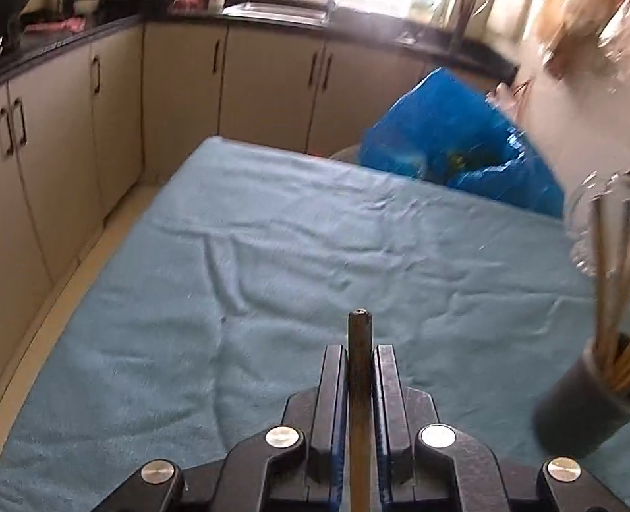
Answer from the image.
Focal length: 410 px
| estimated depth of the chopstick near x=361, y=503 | 5 in |
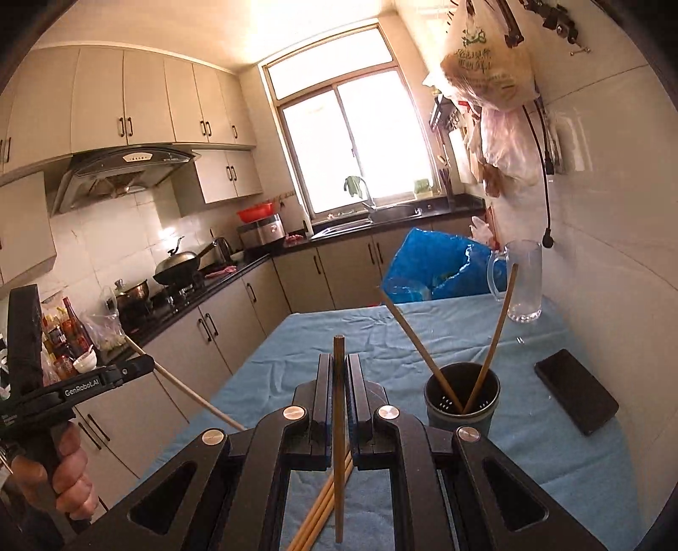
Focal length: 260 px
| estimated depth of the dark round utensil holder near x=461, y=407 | 10 in |
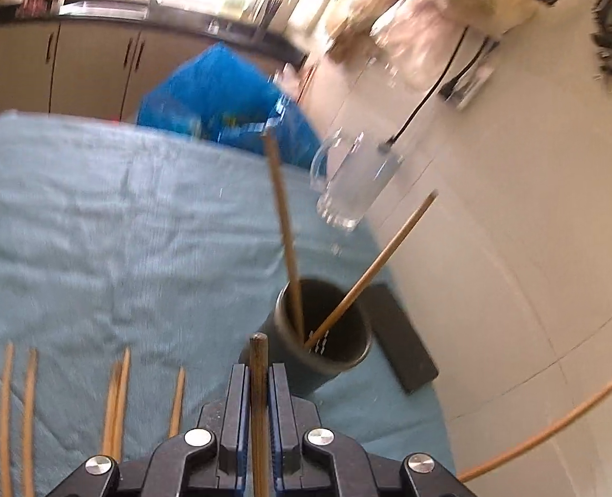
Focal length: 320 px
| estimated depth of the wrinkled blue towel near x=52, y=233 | 10 in |
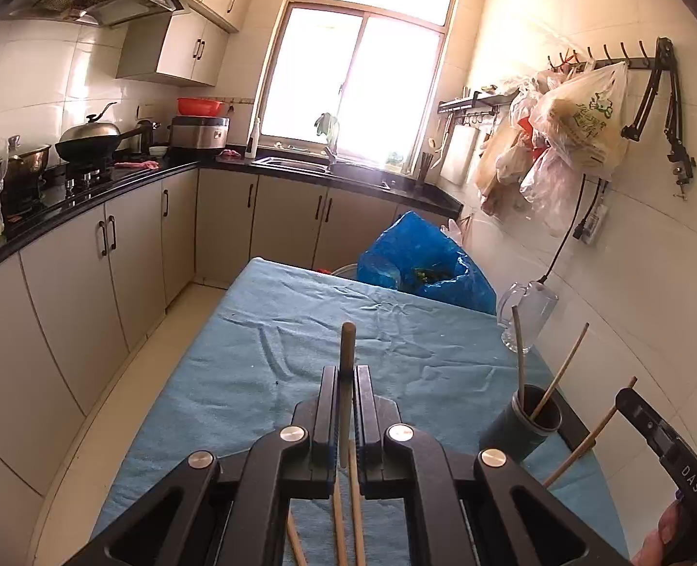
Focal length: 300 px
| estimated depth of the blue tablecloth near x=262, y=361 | 16 in |
